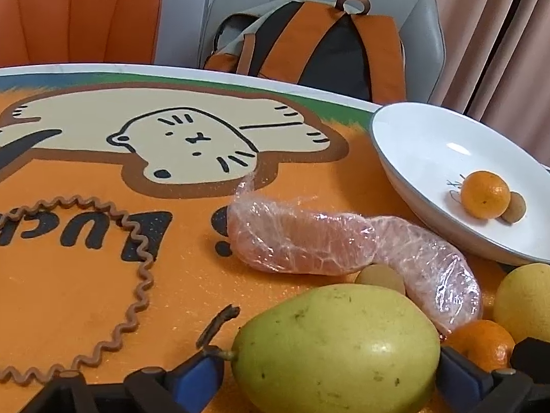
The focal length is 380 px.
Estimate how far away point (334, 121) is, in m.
0.347
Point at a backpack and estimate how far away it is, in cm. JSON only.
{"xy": [329, 47], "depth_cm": 57.1}
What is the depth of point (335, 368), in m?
0.115
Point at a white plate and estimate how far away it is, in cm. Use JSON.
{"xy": [428, 148], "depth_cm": 33.0}
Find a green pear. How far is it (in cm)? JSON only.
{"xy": [338, 363], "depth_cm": 11.5}
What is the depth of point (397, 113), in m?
0.311
